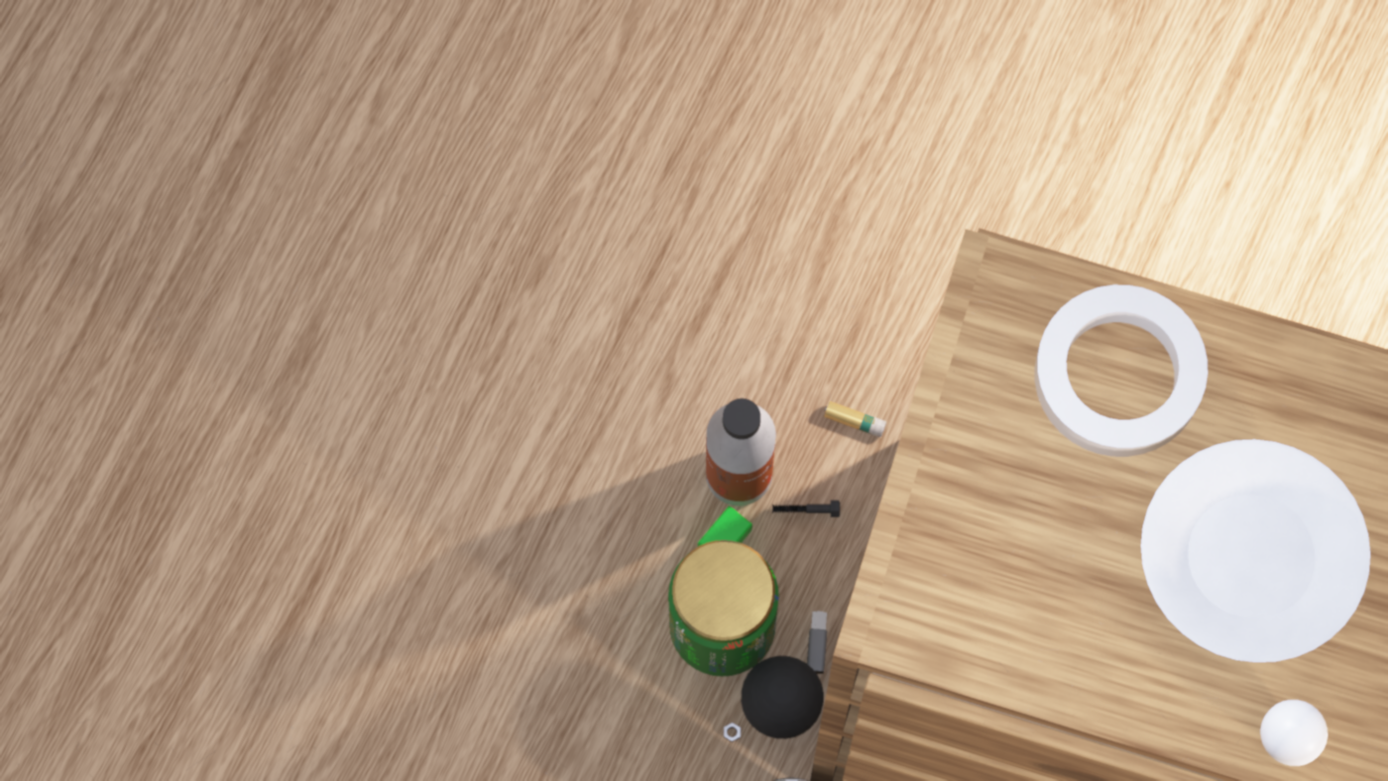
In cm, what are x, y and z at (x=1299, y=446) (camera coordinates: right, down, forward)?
(40.7, 3.8, 236.2)

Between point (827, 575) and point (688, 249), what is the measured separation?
303 mm

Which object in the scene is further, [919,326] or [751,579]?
[919,326]

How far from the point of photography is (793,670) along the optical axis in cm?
278.7

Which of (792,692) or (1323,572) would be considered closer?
(1323,572)

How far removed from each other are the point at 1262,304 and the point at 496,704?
0.720 meters

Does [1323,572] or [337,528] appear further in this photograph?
[337,528]

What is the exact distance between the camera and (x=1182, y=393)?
2.347m

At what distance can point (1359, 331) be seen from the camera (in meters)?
2.929

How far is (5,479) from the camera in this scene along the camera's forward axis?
289.4cm

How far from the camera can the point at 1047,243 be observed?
116.14 inches

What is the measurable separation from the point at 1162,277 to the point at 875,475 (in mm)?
297

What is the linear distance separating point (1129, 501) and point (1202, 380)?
94mm

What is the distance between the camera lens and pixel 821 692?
279.8cm

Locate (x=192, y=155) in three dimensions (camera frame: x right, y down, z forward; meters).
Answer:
(-0.424, -0.199, 2.972)

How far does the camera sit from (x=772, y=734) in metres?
2.795

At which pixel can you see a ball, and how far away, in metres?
(1294,732), 2.265 metres

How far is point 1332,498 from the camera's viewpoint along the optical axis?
7.660 feet
